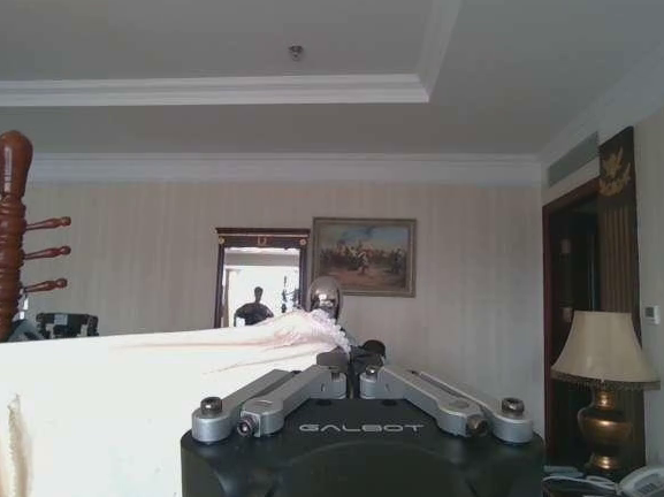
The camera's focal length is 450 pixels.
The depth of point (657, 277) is 2.08 metres.
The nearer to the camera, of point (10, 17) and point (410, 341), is point (10, 17).
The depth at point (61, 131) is 3.21 metres.
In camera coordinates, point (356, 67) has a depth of 2.52 metres.
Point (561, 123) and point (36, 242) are 4.12 metres apart.
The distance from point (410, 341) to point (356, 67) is 2.00 metres.
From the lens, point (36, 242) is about 3.74 metres away.
